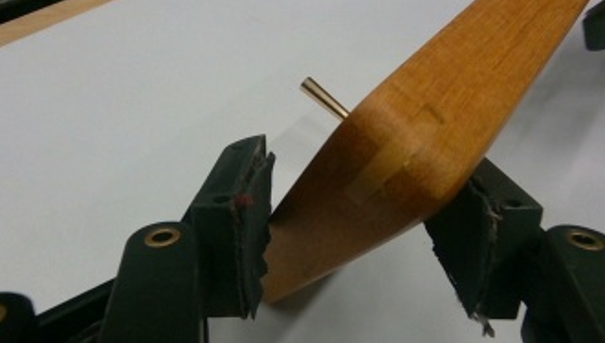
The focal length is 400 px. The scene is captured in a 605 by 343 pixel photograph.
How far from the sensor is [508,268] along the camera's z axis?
0.072 m

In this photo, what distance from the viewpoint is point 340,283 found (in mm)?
167

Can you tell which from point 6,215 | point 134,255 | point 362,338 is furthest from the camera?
point 6,215

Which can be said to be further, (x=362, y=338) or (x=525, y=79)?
(x=362, y=338)

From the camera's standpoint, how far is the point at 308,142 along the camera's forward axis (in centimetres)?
22.4

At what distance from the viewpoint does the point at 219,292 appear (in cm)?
7.6

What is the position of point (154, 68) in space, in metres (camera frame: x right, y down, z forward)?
(-0.104, -0.073, 0.281)

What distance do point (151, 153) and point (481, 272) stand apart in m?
0.192

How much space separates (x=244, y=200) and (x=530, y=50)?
67 mm

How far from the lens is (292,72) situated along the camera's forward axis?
0.888 ft

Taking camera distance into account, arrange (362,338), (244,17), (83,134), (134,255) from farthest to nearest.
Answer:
1. (244,17)
2. (83,134)
3. (362,338)
4. (134,255)

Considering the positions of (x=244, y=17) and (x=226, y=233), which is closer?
(x=226, y=233)

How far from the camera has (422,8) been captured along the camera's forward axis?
12.88 inches

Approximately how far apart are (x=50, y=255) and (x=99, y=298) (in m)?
0.144

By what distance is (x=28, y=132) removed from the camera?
0.786 ft

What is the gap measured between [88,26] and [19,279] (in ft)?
0.767

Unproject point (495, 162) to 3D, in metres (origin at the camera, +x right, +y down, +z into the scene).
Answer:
(0.102, -0.005, 0.207)

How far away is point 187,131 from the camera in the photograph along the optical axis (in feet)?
0.768

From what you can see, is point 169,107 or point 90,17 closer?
point 169,107

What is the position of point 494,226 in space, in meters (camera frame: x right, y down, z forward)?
(0.034, 0.010, 0.069)

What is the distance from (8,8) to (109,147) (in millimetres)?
1858

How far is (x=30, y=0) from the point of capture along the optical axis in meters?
1.632
